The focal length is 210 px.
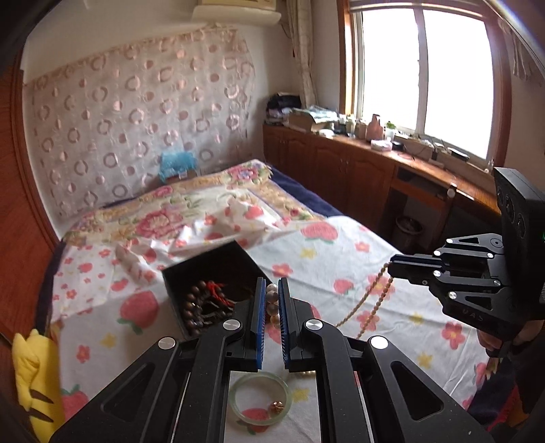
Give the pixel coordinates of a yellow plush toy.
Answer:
[30, 368]

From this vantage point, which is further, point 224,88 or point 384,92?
point 224,88

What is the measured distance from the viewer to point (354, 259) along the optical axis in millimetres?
368

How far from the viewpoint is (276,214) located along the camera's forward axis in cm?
101.1

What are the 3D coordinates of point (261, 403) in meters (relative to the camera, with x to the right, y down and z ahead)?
(-0.012, 0.196, 0.179)

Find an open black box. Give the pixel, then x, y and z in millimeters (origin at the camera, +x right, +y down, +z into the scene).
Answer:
(177, 290), at (-146, 90, 291)

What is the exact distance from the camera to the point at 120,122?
1.282 m

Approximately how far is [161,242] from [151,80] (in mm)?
1553

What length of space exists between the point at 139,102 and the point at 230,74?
89.8cm

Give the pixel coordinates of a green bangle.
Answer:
(260, 397)

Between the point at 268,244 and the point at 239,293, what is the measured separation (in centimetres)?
12.9

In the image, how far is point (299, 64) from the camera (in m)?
1.576

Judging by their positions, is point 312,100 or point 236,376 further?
point 312,100

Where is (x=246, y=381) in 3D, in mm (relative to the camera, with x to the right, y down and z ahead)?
(-31, 179, 202)

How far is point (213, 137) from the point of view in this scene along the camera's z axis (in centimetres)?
186.5

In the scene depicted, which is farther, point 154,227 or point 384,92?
point 384,92

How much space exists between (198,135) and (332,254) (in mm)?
1903

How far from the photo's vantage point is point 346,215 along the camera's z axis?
5.243 ft

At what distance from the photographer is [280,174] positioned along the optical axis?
136.2 cm

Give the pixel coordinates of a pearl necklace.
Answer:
[272, 302]

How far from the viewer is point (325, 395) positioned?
0.047 m
